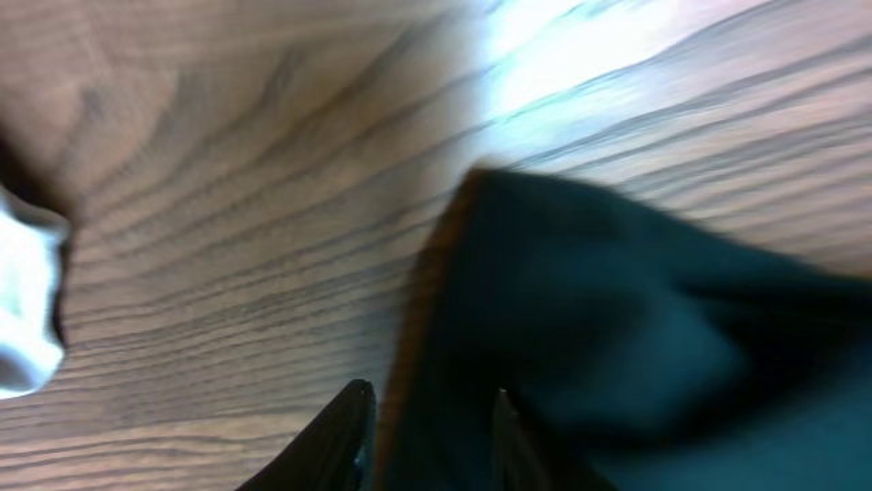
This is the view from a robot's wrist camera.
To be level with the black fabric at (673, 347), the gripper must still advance 53mm.
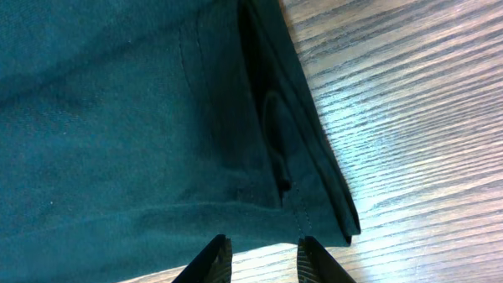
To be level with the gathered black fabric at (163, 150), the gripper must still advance 45mm.
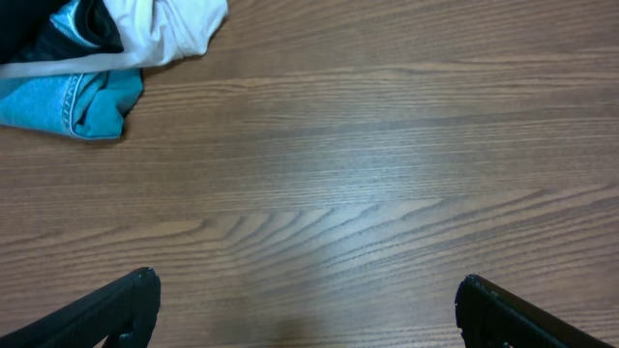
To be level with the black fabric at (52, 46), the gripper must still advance 251mm.
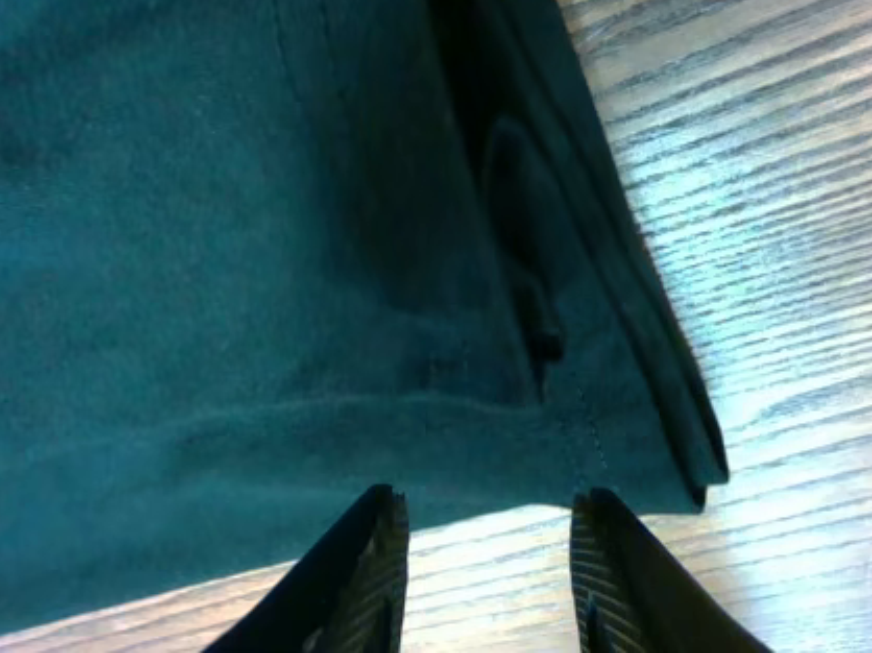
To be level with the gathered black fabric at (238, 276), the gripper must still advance 43mm.
